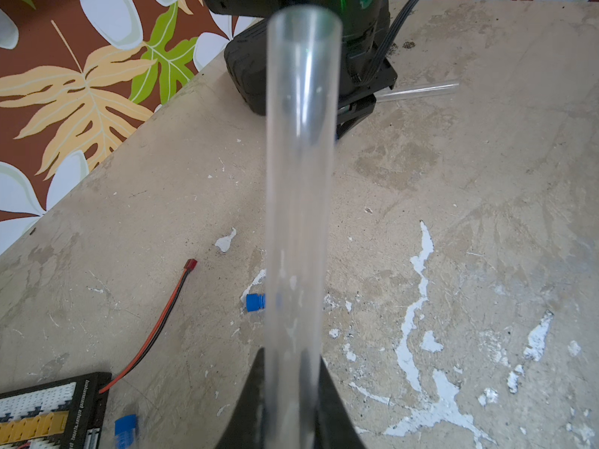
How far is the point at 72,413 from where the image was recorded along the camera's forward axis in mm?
221

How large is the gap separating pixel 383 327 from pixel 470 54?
0.383 meters

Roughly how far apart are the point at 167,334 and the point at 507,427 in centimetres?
29.2

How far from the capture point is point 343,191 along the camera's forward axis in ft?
0.984

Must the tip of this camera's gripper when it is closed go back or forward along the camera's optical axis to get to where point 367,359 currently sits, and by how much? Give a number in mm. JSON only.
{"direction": "forward", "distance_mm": 120}

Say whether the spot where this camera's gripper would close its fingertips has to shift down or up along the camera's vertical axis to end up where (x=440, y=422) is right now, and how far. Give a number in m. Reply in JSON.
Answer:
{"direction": "down", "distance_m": 0.085}

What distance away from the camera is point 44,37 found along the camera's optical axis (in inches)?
13.22

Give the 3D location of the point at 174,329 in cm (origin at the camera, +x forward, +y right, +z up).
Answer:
(25.9, -13.1, -10.3)

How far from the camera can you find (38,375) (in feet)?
0.861

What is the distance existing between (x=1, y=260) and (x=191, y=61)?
462 mm

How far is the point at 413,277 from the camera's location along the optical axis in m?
0.240

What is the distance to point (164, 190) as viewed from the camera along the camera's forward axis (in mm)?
365

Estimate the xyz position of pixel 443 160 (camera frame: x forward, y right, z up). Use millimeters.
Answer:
(294, 162, 69)

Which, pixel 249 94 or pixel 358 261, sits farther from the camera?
pixel 249 94

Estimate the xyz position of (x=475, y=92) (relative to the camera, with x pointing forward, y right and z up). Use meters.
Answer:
(0.333, 0.225, 0.159)

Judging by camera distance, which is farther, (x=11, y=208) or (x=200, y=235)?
(x=11, y=208)

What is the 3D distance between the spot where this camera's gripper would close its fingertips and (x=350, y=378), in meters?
0.142

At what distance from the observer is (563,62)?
0.328 meters

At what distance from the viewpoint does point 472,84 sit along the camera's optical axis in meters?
0.341

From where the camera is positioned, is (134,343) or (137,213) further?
(137,213)

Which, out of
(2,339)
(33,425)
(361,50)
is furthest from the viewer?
(2,339)

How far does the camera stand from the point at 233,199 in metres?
0.329

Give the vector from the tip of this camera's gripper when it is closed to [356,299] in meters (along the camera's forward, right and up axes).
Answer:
(0.145, 0.057, -0.016)

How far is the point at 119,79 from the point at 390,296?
1.757 ft

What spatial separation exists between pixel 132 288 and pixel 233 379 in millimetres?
165

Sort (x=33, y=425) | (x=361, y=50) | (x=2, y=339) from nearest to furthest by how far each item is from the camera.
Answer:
(x=361, y=50), (x=33, y=425), (x=2, y=339)

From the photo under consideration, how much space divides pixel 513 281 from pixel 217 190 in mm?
329
